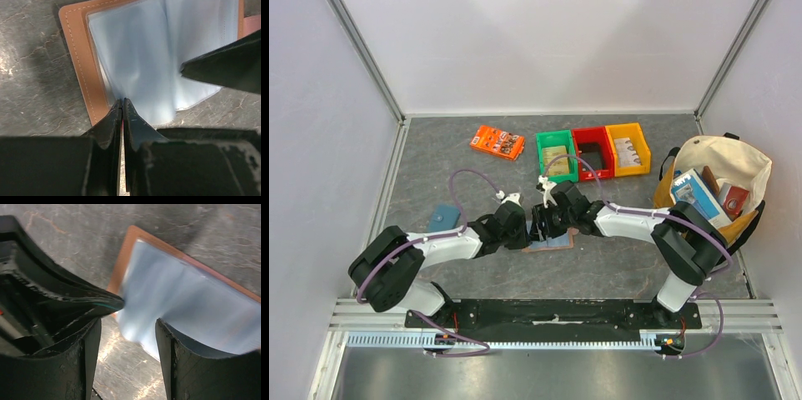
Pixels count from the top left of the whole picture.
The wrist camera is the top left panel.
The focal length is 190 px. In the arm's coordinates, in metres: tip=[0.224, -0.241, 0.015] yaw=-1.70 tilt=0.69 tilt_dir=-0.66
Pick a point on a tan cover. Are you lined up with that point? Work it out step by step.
Tan cover: at (75, 45)
Spot straight below the gripper: (120, 103)
Gap right in the picture ~ -0.031 m
Gap up in the picture ~ 0.047 m
Picture right, in the arm's axes = (cos(yaw), sin(yaw)) = (cos(-1.70), sin(-1.70)) = (-0.129, -0.992)
Picture up, in the arm's axes = (-sin(yaw), cos(yaw)) = (0.992, -0.129)
Move = gap right * picture right + gap up * picture up = -0.031 * (-0.129, -0.992) + 0.047 * (0.992, -0.129) = (0.051, 0.025) m
New position = tip + move = (0.224, -0.241) + (0.051, 0.025) = (0.275, -0.216) m
Distance to move = sqrt(0.051**2 + 0.025**2) = 0.057 m
Lined up (within 0.02 m)? 0.057 >= 0.02, so no
